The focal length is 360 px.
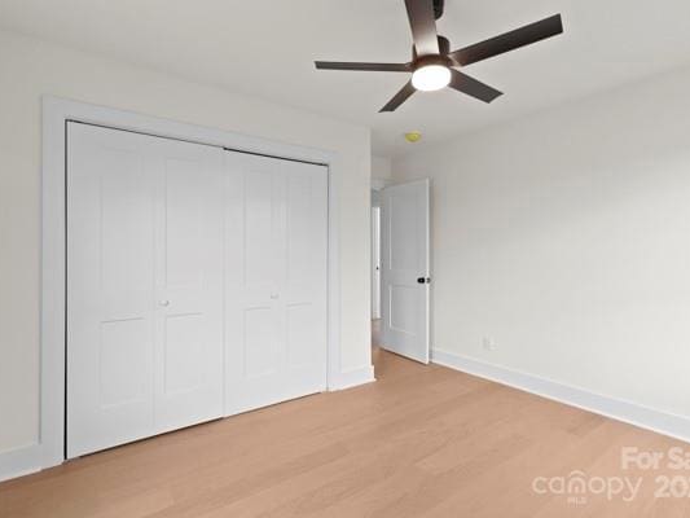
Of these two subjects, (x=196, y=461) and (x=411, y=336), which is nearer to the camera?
(x=196, y=461)

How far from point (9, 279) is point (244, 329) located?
1.36m

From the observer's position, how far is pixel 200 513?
1.72 meters

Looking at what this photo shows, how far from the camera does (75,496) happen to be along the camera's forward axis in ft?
6.09

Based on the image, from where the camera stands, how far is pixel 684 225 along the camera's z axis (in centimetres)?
225

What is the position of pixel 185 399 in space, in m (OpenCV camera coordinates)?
(-1.10, 0.98, 2.55)

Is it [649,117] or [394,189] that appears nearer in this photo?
[649,117]

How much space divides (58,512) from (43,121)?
201 centimetres

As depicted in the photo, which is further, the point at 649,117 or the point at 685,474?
the point at 649,117

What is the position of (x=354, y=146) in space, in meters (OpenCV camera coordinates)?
(0.09, -1.03, 3.30)

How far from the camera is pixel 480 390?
3.14 meters

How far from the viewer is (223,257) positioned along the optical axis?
8.77ft

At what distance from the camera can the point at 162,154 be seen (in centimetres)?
244

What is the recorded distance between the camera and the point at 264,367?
288 cm

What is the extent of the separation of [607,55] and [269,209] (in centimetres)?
245

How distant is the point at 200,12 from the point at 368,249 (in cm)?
218

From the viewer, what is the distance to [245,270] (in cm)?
278

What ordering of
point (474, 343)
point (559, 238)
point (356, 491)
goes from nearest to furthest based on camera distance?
point (356, 491) < point (559, 238) < point (474, 343)

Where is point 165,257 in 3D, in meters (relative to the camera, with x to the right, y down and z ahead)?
(-1.20, -0.01, 2.46)

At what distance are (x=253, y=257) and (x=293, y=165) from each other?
2.71 ft

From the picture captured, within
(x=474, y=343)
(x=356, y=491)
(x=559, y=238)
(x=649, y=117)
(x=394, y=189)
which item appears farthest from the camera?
(x=394, y=189)

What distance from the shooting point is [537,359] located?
3.06 m

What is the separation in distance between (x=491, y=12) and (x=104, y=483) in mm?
3124
